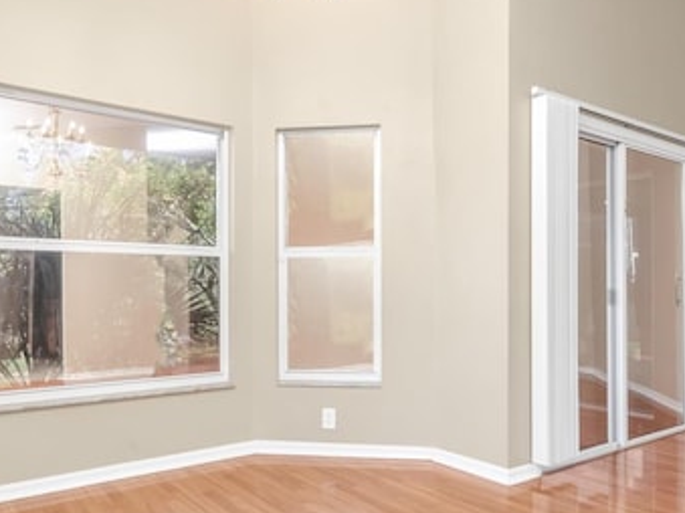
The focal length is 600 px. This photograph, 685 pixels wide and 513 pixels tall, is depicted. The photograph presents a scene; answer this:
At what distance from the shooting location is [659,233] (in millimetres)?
4422

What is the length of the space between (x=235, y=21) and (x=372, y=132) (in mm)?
1143

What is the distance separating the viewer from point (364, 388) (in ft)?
12.5

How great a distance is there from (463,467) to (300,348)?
125 cm

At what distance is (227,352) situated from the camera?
3.83 m

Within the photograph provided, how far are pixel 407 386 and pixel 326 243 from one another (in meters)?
1.06

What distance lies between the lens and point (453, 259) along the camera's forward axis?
3645 mm

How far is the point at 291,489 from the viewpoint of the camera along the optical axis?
3190mm

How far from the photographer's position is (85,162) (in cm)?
350

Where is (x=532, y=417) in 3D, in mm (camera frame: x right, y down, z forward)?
(1077, 919, 3443)

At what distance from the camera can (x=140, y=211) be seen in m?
3.66

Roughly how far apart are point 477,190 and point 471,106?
0.50 m

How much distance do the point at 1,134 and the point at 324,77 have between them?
1.93 metres

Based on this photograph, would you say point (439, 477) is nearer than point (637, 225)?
Yes

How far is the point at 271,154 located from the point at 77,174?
1196mm

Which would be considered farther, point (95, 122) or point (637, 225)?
point (637, 225)

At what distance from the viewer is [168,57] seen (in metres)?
3.67

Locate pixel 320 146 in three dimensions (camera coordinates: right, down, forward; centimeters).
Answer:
(-16, -73, 396)

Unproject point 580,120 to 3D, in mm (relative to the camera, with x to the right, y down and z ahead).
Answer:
(1440, -827, 3714)

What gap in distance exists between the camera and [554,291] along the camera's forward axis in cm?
344

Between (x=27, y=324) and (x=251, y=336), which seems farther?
(x=251, y=336)
